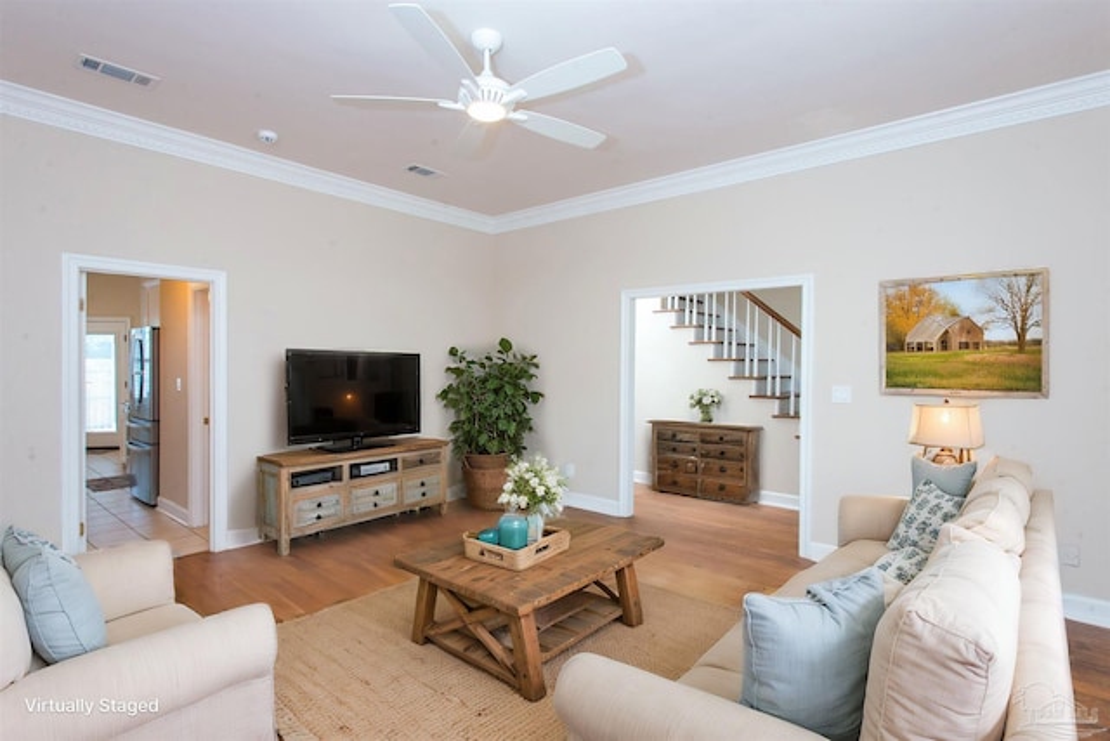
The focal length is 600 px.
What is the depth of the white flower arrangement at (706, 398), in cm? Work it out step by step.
Edge pixels: (689, 398), (723, 398)
Actual size ≈ 37.2 cm
Size in pixels = 723 - 689 = 34 px
Depth = focal length · actual size / size in pixels = 600 · 37.2 / 34 = 656.5 cm
